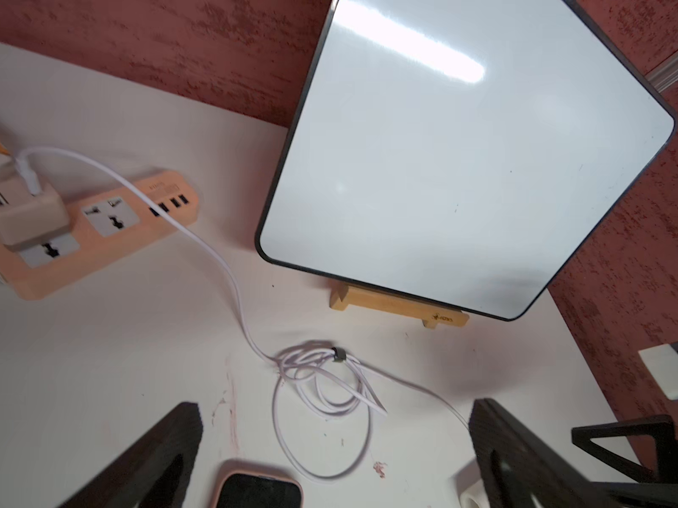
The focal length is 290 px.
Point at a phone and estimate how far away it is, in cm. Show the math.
Position in the image: (247, 489)
Edge pixels: (218, 489), (301, 489)
Apparent size = 301 - 218 = 83 px
Physical size ~ 7.0 cm
Depth = focal length * physical size / apparent size = 290 * 7.0 / 83 = 24.5 cm
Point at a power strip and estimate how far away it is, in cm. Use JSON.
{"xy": [114, 225], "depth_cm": 26.1}
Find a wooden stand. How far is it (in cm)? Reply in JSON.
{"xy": [351, 295], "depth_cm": 32.2}
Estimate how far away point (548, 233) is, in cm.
36.9
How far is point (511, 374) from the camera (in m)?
0.473
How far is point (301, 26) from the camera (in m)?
0.381
